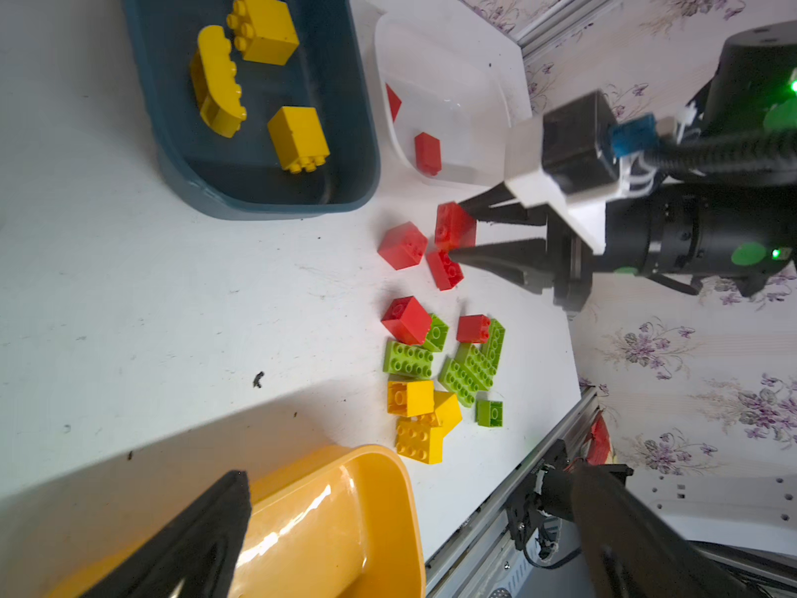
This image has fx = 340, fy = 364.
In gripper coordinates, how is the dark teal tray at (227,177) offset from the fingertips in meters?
Left 0.150 meters, up 0.046 meters and forward 0.214 meters.
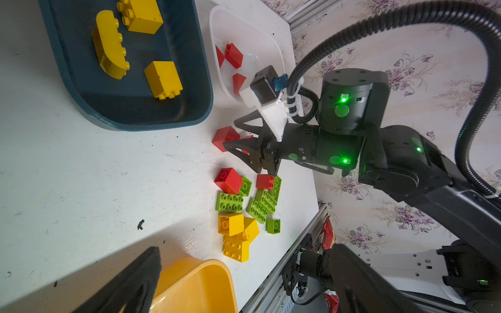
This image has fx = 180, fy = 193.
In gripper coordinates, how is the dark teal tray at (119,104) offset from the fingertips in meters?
Left 0.167 meters, up 0.039 meters and forward 0.169 meters.
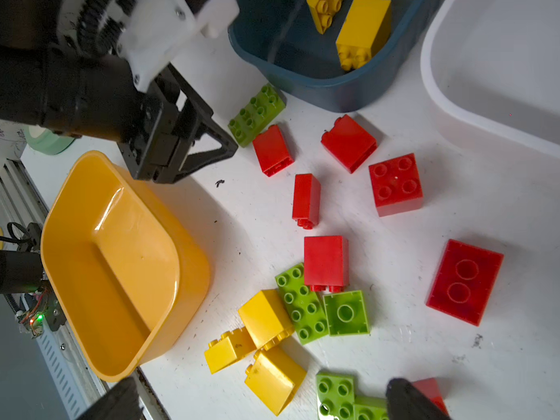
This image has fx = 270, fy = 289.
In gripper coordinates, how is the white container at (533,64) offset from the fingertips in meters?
Right 0.204 meters, up 0.106 meters and forward 0.172 meters.
